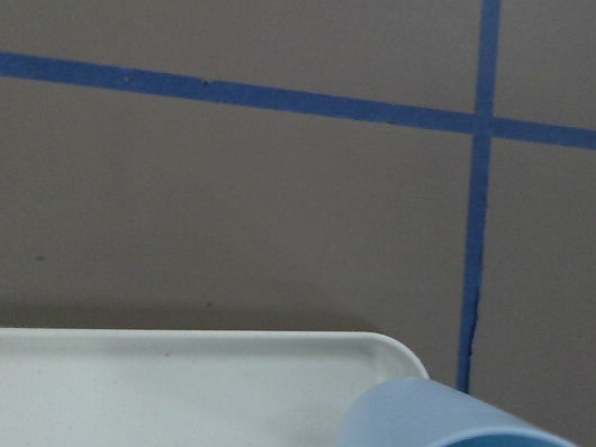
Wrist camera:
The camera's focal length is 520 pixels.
the spot at pixel (25, 326) depth estimate - 20.9 centimetres
viewer distance to the spot at pixel (104, 297) - 21.6 centimetres
camera depth of the spot at pixel (352, 255) - 23.9 centimetres
